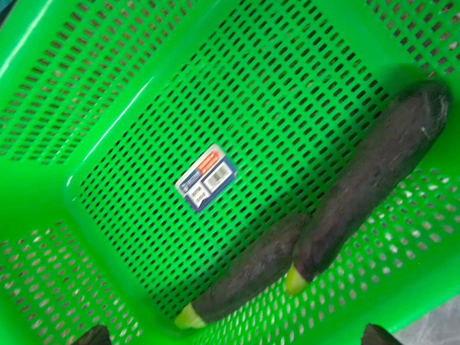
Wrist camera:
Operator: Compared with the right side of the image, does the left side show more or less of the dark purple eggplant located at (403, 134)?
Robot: less
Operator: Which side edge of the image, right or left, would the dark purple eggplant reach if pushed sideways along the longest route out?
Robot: left
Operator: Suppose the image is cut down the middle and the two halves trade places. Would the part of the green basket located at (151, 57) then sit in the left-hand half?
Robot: no
